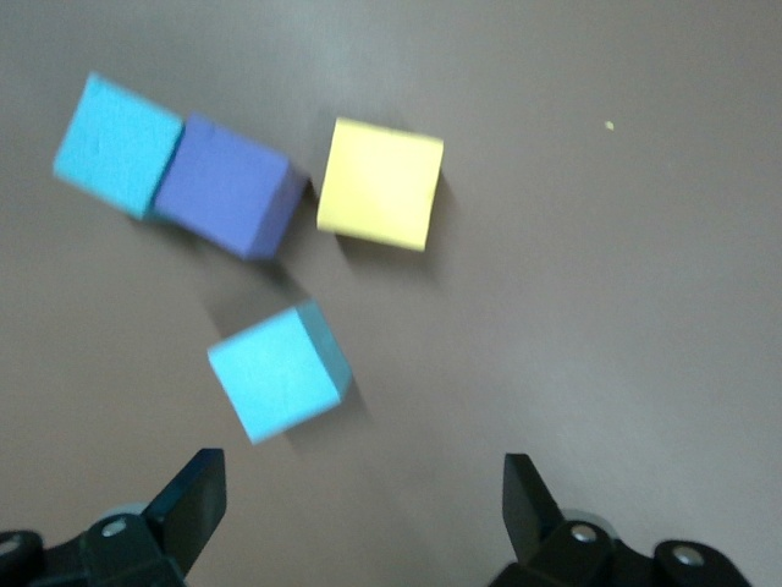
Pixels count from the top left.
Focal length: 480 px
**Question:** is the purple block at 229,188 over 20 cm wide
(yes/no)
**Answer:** No

